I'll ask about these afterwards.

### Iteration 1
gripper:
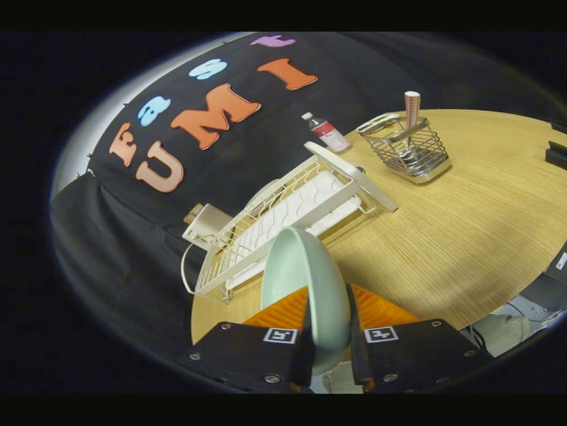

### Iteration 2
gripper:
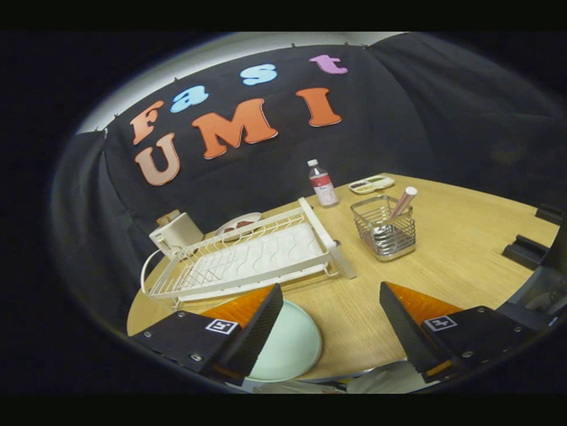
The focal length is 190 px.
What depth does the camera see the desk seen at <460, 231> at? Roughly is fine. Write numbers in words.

Twenty-two centimetres.

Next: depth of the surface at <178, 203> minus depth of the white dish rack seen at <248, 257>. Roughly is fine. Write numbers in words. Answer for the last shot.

Forty-three centimetres.

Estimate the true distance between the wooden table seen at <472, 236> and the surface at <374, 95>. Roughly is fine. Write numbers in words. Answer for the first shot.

Eighty-two centimetres.

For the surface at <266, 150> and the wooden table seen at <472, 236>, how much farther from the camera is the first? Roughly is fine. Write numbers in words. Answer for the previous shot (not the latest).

Sixty-eight centimetres.

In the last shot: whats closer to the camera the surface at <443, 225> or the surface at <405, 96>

The surface at <443, 225>.

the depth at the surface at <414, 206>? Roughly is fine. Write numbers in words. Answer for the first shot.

Twenty-one centimetres.

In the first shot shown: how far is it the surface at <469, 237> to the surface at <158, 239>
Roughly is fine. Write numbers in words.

One hundred thirty-three centimetres.

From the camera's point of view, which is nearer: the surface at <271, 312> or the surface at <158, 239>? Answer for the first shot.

The surface at <271, 312>.

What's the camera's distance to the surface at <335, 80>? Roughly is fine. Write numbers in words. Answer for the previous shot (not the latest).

Sixty-one centimetres.

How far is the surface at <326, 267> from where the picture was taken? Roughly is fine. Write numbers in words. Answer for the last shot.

Thirty-one centimetres.

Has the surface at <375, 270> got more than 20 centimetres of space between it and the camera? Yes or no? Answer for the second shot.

Yes.

